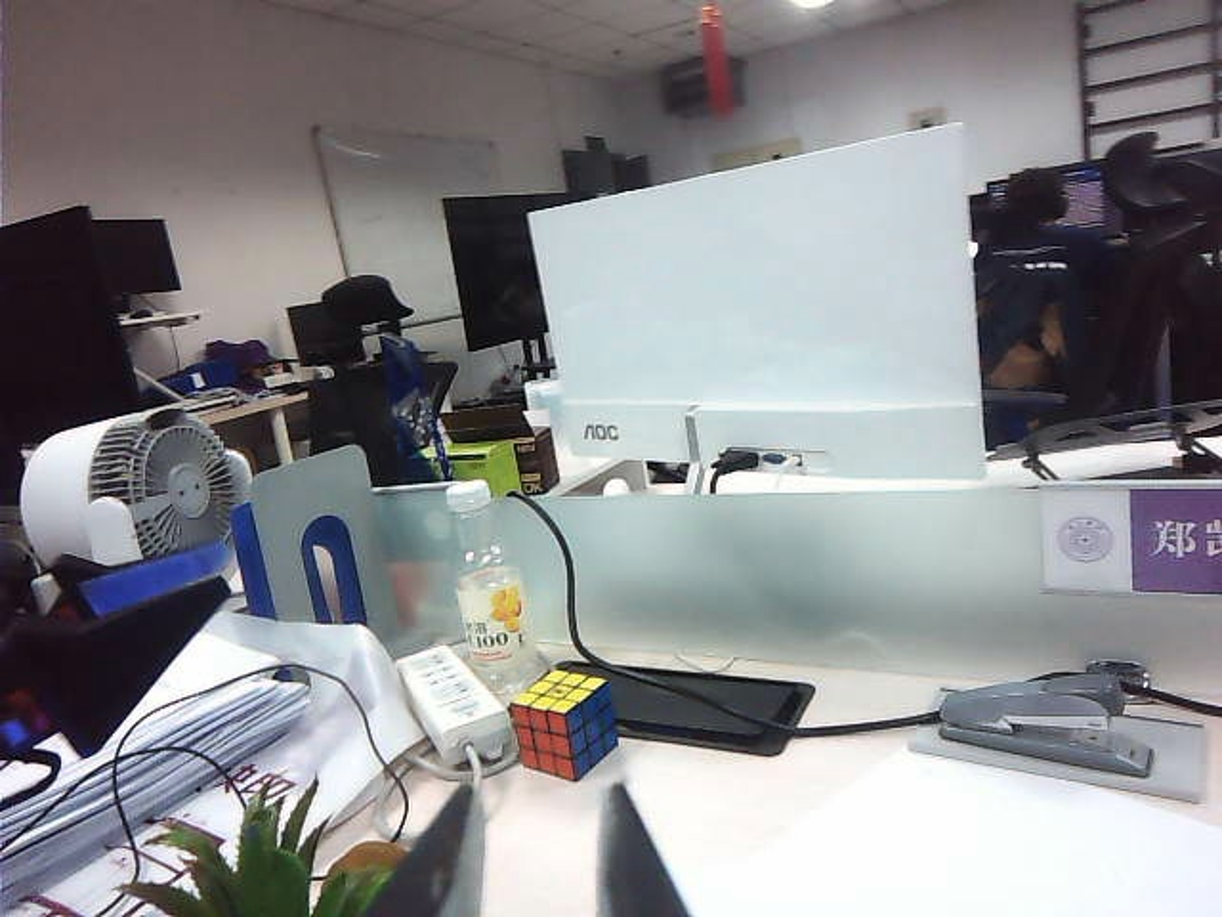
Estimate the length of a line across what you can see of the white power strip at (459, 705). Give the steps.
Actual span ~ 6.1 cm
Edges: (423, 727), (487, 689)
Apparent span = sqrt((487 - 423)**2 + (727 - 689)**2) = 74 px
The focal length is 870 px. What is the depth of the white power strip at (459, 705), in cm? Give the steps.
Distance = focal length * actual span / apparent span = 870 * 6.1 / 74 = 71.7 cm
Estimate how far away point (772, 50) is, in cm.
609.5
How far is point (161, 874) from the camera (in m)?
0.596
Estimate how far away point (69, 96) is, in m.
3.859
